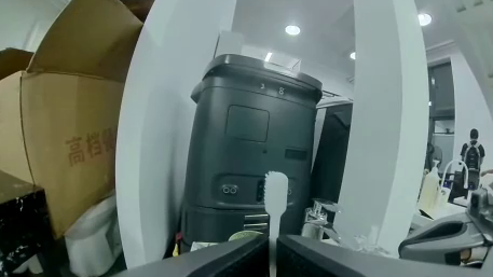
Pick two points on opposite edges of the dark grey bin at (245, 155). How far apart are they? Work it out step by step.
True size ~ 49.8 cm
Edges: (189, 149), (310, 160)
Size in the image = sqrt((310 - 189)**2 + (160 - 149)**2) = 121 px
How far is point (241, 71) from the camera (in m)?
0.531
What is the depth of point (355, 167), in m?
0.592
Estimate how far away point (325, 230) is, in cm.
27.4
